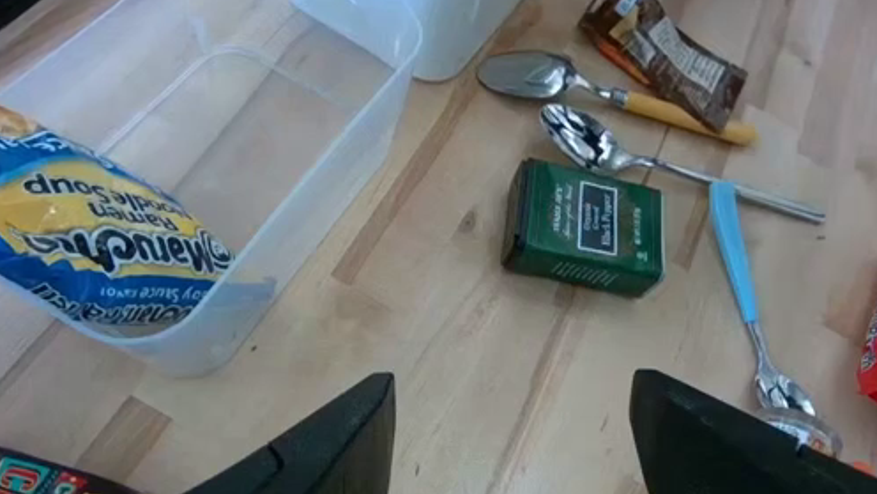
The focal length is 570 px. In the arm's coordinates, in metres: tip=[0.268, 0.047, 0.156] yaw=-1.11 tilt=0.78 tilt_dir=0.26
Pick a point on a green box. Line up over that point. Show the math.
Green box: at (586, 216)
Spot straight below the gripper: (415, 481)
Offset right in the picture ≈ 0.082 m
Offset up in the picture ≈ 0.132 m
Picture right, in the arm's axes = (cos(yaw), sin(yaw)) = (cos(-1.11), sin(-1.11)) = (0.445, -0.896)
Picture up, in the arm's axes = (-sin(yaw), cos(yaw)) = (0.896, 0.445)
Move = offset right × picture right + offset up × picture up = 0.082 × (0.445, -0.896) + 0.132 × (0.896, 0.445) = (0.155, -0.015) m
Target = tip + move = (0.268, 0.047) + (0.155, -0.015) = (0.423, 0.032) m
Length of the move = √(0.155² + (-0.015)²) = 0.156 m
Lined up before the move (within 0.02 m)? 0.156 ≥ 0.02, so no
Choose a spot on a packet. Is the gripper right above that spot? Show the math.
Packet: at (695, 78)
Spot straight below the gripper: (415, 481)
Offset right in the picture ≈ 0.185 m
Offset up in the picture ≈ 0.270 m
Picture right, in the arm's axes = (cos(yaw), sin(yaw)) = (cos(-1.11), sin(-1.11)) = (0.445, -0.896)
Picture up, in the arm's axes = (-sin(yaw), cos(yaw)) = (0.896, 0.445)
Move = offset right × picture right + offset up × picture up = 0.185 × (0.445, -0.896) + 0.270 × (0.896, 0.445) = (0.324, -0.046) m
Target = tip + move = (0.268, 0.047) + (0.324, -0.046) = (0.592, 0.001) m
Length of the move = √(0.324² + (-0.046)²) = 0.327 m
Lined up (within 0.02 m)? 0.327 ≥ 0.02, so no
